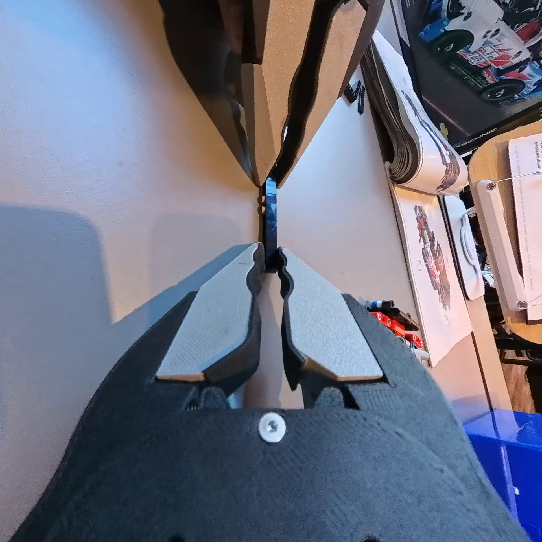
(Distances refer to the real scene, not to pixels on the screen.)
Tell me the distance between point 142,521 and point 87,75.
0.165 m
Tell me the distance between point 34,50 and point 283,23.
0.108 m
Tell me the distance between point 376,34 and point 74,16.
0.461 m
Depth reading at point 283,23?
0.103 m
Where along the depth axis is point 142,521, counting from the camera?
0.038 m
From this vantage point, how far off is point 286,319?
0.084 m
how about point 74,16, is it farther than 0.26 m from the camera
No
